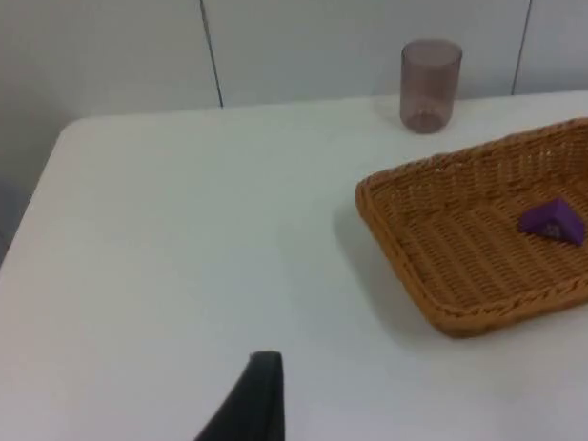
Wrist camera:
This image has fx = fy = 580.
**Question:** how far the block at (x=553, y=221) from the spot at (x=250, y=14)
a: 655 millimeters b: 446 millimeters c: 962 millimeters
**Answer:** b: 446 millimeters

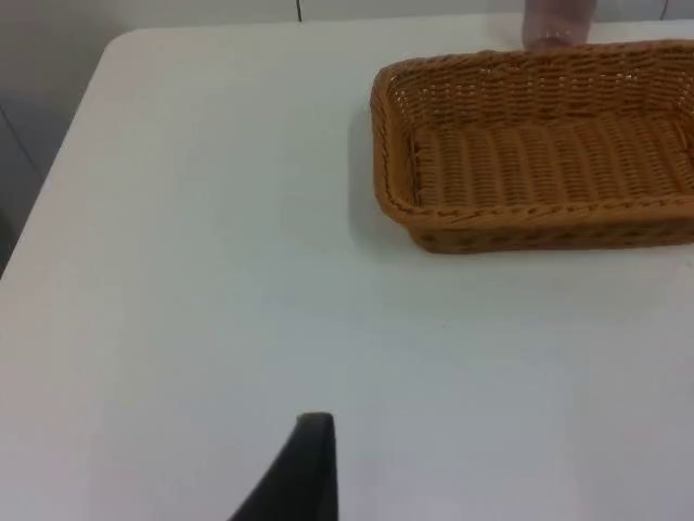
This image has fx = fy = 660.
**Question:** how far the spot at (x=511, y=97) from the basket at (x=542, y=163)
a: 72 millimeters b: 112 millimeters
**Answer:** a: 72 millimeters

